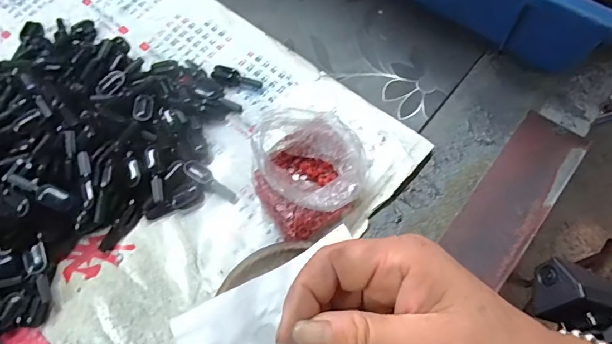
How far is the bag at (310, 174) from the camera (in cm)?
30.4
